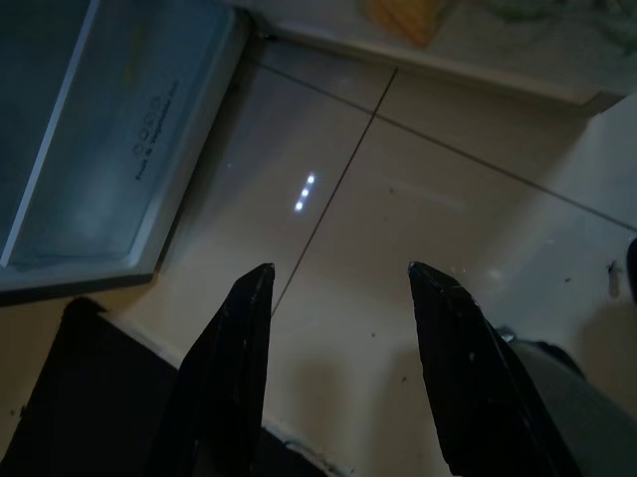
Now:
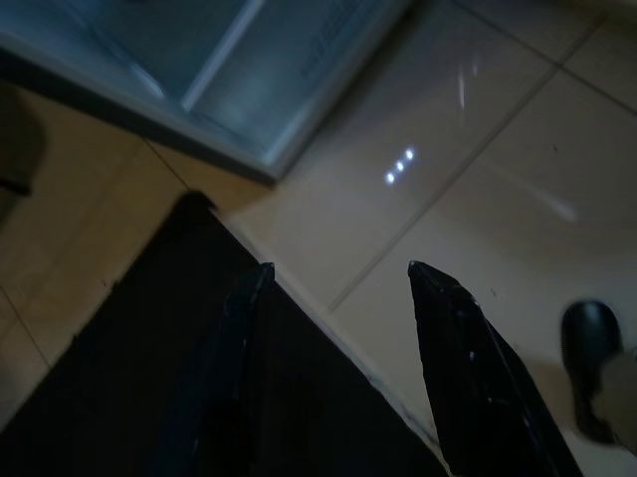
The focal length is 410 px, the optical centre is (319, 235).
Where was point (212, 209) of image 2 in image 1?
[101, 312]
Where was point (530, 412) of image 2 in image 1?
on the gripper
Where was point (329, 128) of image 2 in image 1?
[189, 211]
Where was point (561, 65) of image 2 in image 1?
[375, 112]
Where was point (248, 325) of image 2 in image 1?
on the gripper
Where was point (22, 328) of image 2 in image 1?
out of view
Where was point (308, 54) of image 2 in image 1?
[133, 160]
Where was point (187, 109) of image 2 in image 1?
[4, 264]
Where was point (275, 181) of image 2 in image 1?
[151, 274]
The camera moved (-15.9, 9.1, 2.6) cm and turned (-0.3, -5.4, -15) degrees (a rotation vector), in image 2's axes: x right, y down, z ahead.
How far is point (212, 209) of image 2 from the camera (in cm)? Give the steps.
In image 1: (101, 312)
Lens distortion: small
Corrected for the turn = (101, 312) rotated by (0.3, 5.4, 15) degrees = (137, 255)
Parallax in x = 137 − 212 = -75 px
Pixels from centre = 137 − 319 = -182 px
Depth = (focal length × move right − pixels from centre × move ahead) / parallax = (410 × (-15.9) − (-182) × 2.6) / (-75) = (-6519 − (-473.2)) / (-75) = -6045.8 / (-75) = 80.6 cm
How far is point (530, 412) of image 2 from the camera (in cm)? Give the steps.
In image 1: it moves with the camera, so can't triangulate
Estimated depth ≈ 6.6 cm
